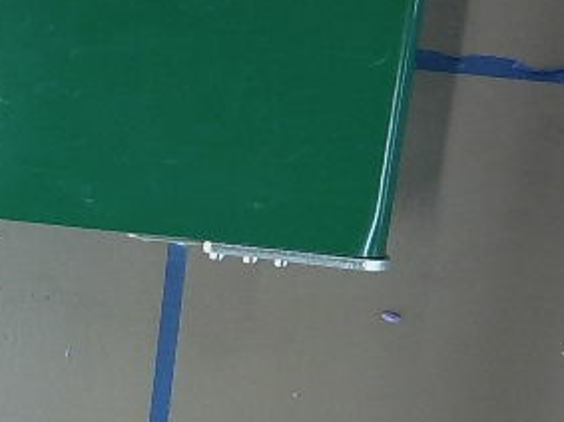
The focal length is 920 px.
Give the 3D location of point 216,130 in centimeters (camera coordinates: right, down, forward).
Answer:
(-2.7, -3.4, 38.3)

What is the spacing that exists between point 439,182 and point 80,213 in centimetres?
18.5

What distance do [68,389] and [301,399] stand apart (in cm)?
12.1

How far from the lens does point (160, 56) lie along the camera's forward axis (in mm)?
375

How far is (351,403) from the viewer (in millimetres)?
487

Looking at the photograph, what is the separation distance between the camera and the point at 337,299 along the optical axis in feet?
1.56

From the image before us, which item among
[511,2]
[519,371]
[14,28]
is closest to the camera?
[14,28]

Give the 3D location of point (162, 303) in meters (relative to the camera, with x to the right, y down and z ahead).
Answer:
(-0.061, 0.047, 0.466)

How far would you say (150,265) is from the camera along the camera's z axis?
1.516 ft

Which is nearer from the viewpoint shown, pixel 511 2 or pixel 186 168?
pixel 186 168

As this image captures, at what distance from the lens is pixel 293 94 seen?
0.38 meters

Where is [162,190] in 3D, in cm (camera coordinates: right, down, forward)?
(-5.0, -0.9, 38.4)

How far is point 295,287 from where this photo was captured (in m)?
0.47

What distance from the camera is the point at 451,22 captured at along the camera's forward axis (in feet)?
1.50

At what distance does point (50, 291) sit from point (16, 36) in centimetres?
14.6

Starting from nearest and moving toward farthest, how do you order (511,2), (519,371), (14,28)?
(14,28)
(511,2)
(519,371)

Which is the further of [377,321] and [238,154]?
[377,321]

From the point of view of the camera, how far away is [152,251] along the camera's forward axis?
46.1cm

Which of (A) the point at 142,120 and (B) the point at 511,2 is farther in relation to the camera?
(B) the point at 511,2

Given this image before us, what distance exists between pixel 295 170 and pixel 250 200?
2.3 centimetres

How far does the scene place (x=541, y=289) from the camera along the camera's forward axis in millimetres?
486

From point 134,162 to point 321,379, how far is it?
0.17 meters
